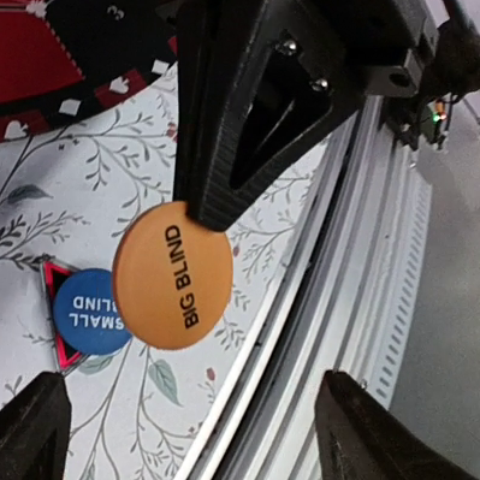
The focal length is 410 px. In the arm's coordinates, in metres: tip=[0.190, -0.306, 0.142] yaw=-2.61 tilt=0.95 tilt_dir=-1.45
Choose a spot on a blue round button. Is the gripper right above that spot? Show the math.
Blue round button: pixel (87, 318)
Spot straight below the gripper: (71, 365)
Error right in the picture ~ 0.005 m
Error up in the picture ~ 0.027 m
Picture right, in the arm's axes = (cos(yaw), sin(yaw)) = (cos(-2.61), sin(-2.61)) = (-0.862, -0.507)
Picture up, in the arm's axes = (-sin(yaw), cos(yaw)) = (0.507, -0.862)
Move = error right * picture right + error up * picture up = 0.005 * (-0.862, -0.507) + 0.027 * (0.507, -0.862) = (0.009, -0.026) m
Target = tip + move = (0.190, -0.306) + (0.009, -0.026) = (0.199, -0.332) m
Length of the move = sqrt(0.009**2 + (-0.026)**2) = 0.028 m
Lined up (within 0.02 m)? 0.028 >= 0.02, so no
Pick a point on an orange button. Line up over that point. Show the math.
Orange button: pixel (172, 272)
Spot straight below the gripper: (71, 365)
Error right in the picture ~ 0.005 m
Error up in the picture ~ 0.036 m
Picture right, in the arm's axes = (cos(yaw), sin(yaw)) = (cos(-2.61), sin(-2.61)) = (-0.862, -0.507)
Picture up, in the arm's axes = (-sin(yaw), cos(yaw)) = (0.507, -0.862)
Move = error right * picture right + error up * picture up = 0.005 * (-0.862, -0.507) + 0.036 * (0.507, -0.862) = (0.014, -0.034) m
Target = tip + move = (0.190, -0.306) + (0.014, -0.034) = (0.204, -0.340) m
Length of the move = sqrt(0.014**2 + (-0.034)**2) = 0.037 m
Already lined up (within 0.02 m)? 0.037 >= 0.02, so no
